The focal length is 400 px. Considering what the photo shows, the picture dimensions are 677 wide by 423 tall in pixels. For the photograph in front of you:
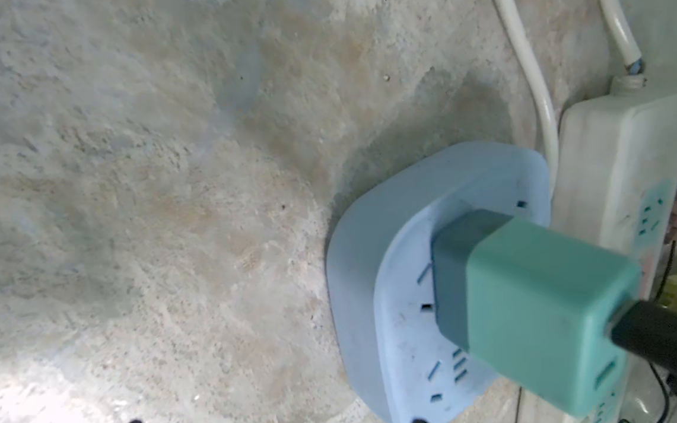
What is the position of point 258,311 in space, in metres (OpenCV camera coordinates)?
(-0.029, 0.032, 0.136)

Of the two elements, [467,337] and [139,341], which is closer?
[139,341]

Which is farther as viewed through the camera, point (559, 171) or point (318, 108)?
point (559, 171)

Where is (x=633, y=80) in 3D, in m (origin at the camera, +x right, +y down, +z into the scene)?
(0.148, -0.063, 0.232)

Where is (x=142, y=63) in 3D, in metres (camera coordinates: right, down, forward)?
(-0.050, -0.035, 0.094)

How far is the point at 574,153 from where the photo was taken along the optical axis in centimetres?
22.1

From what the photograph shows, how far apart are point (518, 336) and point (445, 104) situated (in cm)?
8.8

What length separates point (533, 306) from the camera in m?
0.11

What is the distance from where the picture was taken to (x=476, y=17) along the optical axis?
166 millimetres

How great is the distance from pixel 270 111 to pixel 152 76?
0.118ft

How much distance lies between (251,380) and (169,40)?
0.11 metres

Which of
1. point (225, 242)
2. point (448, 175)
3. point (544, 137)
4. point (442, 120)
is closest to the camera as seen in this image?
point (225, 242)

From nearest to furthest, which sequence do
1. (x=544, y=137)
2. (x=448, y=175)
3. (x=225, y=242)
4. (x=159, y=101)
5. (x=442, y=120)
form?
(x=159, y=101)
(x=225, y=242)
(x=448, y=175)
(x=442, y=120)
(x=544, y=137)

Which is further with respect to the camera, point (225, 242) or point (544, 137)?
point (544, 137)

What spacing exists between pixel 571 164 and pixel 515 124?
45 millimetres

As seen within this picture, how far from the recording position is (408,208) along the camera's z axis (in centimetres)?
13.3

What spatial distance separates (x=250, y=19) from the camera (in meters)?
0.11

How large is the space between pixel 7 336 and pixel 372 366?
0.11m

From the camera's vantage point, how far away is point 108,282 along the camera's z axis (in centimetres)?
10.2

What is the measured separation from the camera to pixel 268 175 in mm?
125

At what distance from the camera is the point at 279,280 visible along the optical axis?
0.14 metres

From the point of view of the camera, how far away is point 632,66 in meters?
0.23

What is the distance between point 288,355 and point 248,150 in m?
0.07
